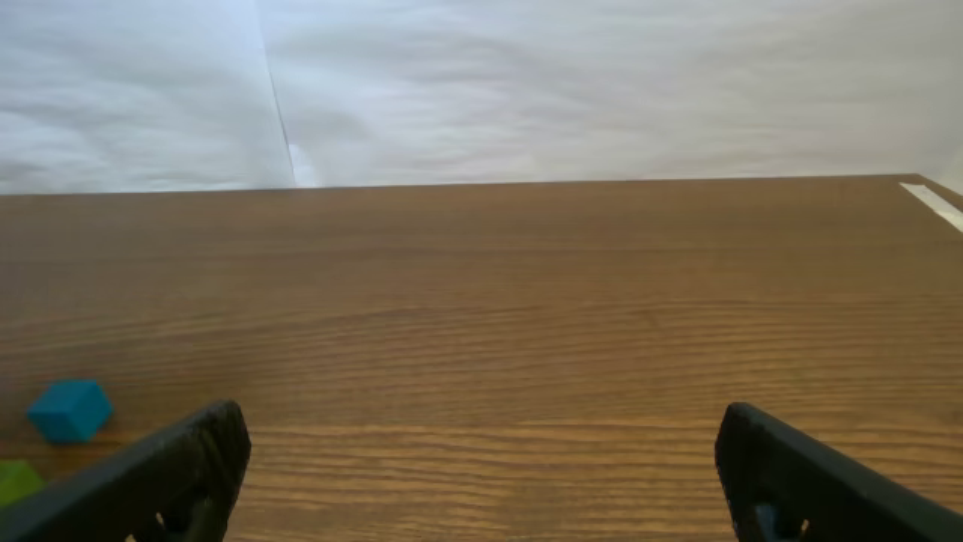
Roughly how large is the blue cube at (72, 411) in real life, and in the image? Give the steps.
Actual size ~ 4.1 cm
Endpoints: (48, 387), (95, 434)
Size in pixels = sqrt((95 - 48)**2 + (434 - 387)**2) = 66 px
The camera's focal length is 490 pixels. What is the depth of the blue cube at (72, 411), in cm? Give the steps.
Distance = focal length * actual size / size in pixels = 490 * 4.1 / 66 = 30.4 cm
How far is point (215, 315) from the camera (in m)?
0.411
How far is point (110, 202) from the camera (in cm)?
60.4
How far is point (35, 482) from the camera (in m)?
0.268
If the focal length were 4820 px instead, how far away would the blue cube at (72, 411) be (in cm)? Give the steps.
Distance = focal length * actual size / size in pixels = 4820 * 4.1 / 66 = 299.4 cm
